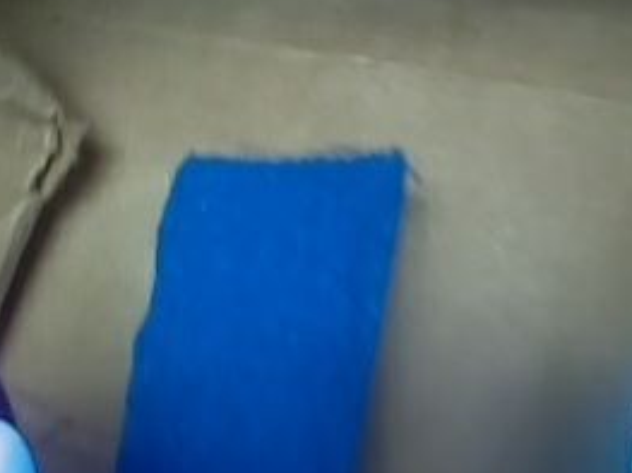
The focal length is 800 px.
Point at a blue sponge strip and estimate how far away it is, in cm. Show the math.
Pixel: (275, 258)
Opposite edges: (128, 401), (359, 443)
Apparent size = √((359 − 128)² + (443 − 401)²) = 235 px
Real size ≈ 2.7 cm
Distance from the camera = focal length × real size / apparent size = 800 × 2.7 / 235 = 9.2 cm
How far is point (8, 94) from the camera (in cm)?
11.7
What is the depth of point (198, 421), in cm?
9.0
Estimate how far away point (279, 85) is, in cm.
11.8
